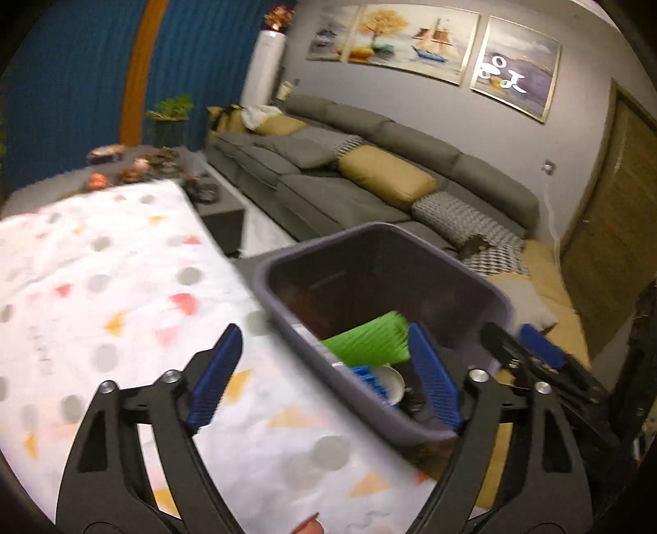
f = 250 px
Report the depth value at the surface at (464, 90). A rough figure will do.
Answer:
131 centimeters.
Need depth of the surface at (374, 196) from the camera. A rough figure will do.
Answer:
154 centimeters.
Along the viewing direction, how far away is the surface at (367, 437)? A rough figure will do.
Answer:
16 centimeters.
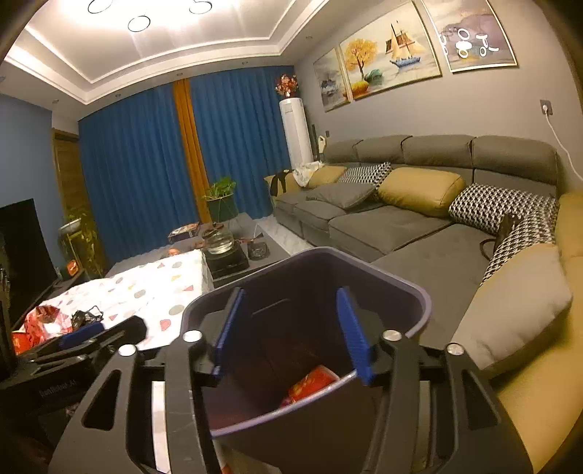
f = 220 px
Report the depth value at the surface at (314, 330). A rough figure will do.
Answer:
36 centimeters.
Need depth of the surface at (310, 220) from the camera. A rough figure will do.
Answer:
178 centimeters.
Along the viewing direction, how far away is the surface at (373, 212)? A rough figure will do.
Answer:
146 centimeters.
